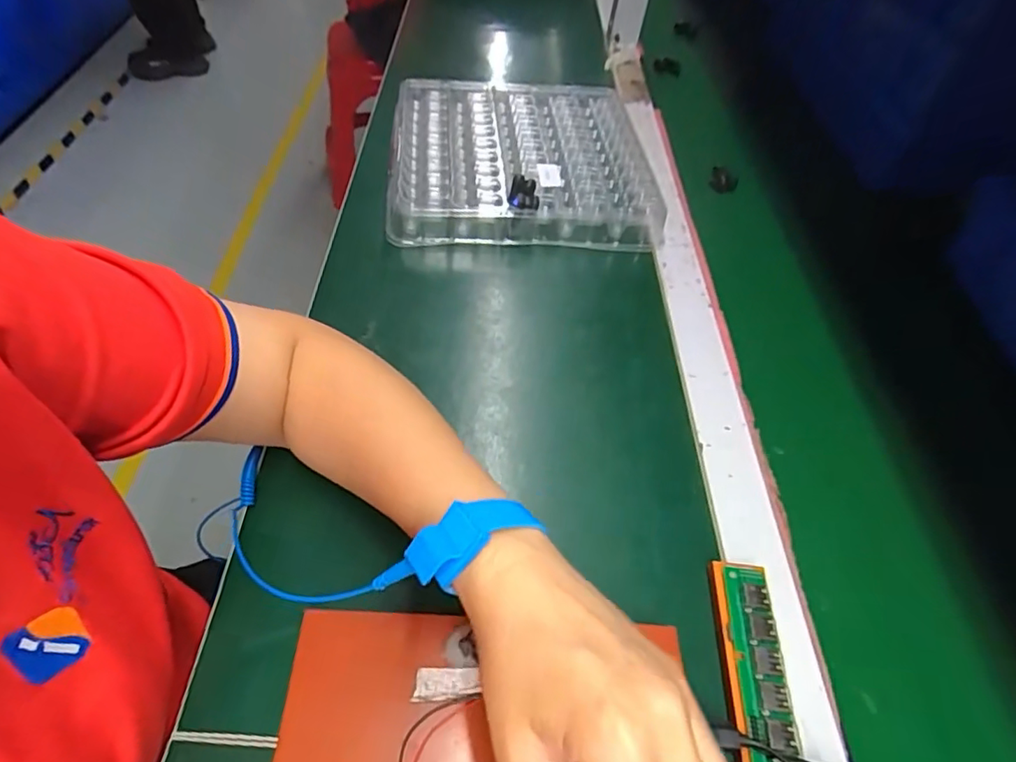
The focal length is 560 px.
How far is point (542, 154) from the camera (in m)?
0.574
